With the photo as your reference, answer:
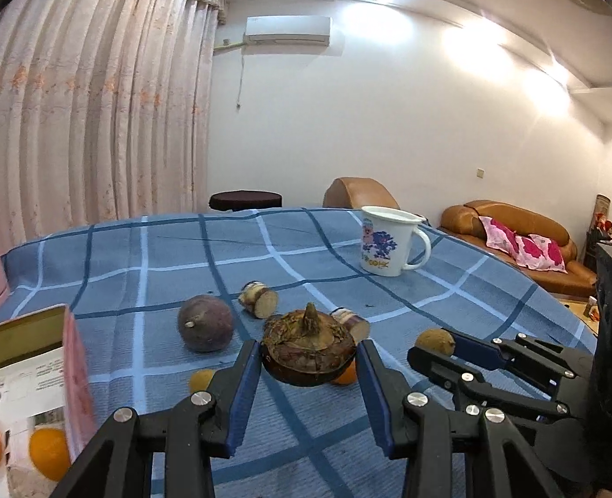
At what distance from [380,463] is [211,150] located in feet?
9.05

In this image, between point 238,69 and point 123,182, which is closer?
point 123,182

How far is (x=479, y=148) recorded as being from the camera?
7.479 ft

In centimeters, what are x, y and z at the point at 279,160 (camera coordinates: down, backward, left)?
(-85.6, -252.3, 25.7)

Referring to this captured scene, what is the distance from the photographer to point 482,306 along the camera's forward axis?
319 mm

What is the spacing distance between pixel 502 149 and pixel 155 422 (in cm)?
331.2

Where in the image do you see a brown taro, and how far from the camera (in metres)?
(308,353), 0.101 metres

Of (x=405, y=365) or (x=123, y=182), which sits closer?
(x=405, y=365)

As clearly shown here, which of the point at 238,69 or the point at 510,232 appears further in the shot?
the point at 238,69

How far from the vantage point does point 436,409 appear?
0.211 feet

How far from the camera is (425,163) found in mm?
2419

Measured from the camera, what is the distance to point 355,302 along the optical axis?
1.044 feet

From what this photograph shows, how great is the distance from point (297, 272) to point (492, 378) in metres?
0.28

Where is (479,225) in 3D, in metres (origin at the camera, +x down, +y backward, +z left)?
(-0.256, -2.109, -1.579)

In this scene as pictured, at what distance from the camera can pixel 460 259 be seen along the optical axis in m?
0.40

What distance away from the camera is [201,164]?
2320 millimetres

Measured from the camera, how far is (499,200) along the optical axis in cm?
242.6

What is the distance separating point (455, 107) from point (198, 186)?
2.64 m

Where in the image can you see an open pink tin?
(17, 414)

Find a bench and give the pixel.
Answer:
(458,291)
